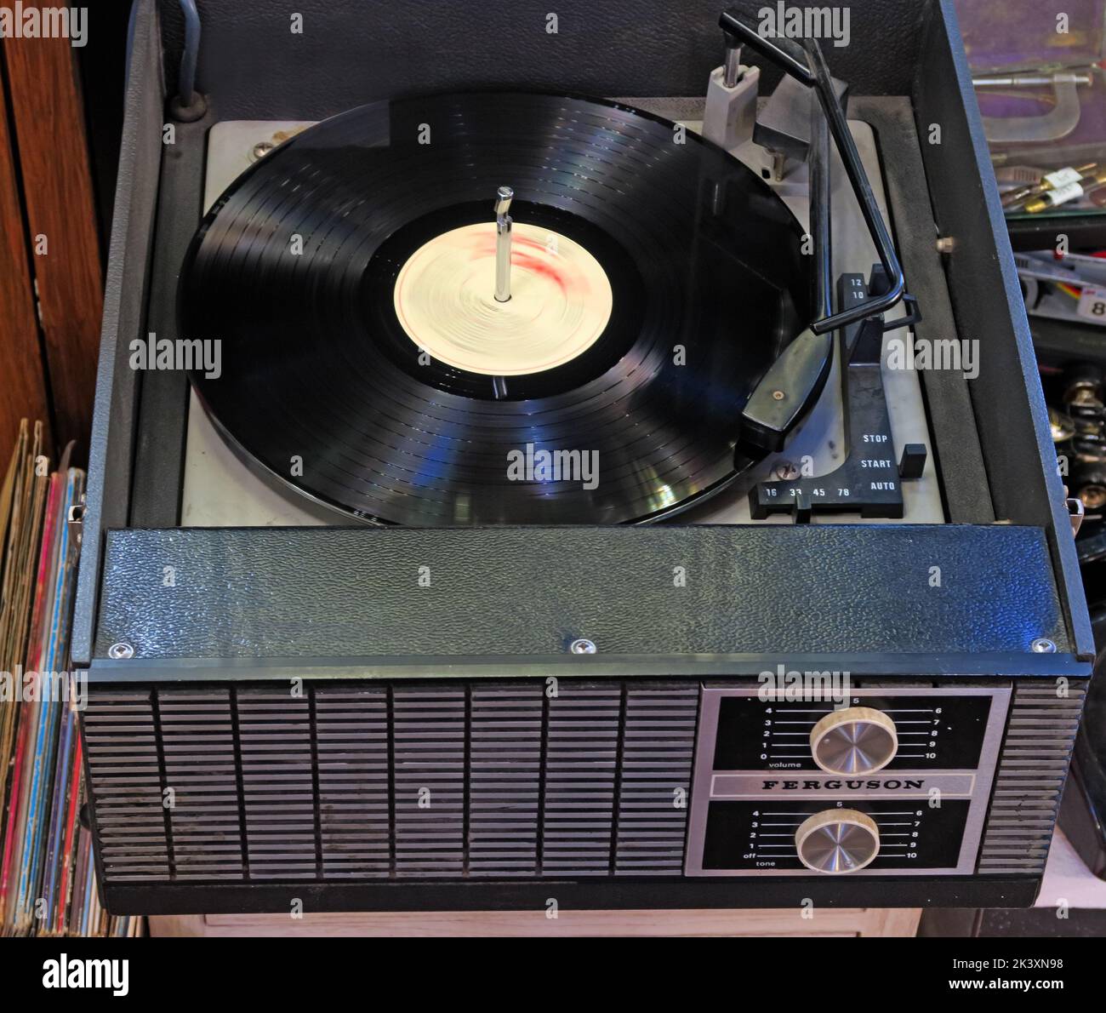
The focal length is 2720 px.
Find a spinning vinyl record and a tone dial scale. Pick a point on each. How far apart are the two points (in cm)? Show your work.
Spinning vinyl record: at (470, 363), depth: about 120.0 cm
Tone dial scale: at (789, 816), depth: about 112.3 cm
Difference across the image: about 23.3 cm
Depth difference = 120.0 - 112.3 = 7.7 cm
Straight-line distance = sqrt(difference across the image^2 + depth difference^2) = sqrt(23.3^2 + 7.7^2) = 24.5 cm
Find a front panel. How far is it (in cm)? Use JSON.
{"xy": [563, 786], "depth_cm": 110.3}
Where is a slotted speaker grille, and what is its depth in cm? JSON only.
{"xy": [390, 781], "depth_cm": 109.9}
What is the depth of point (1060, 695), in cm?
107.7
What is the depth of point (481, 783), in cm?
110.1
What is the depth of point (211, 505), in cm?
115.8
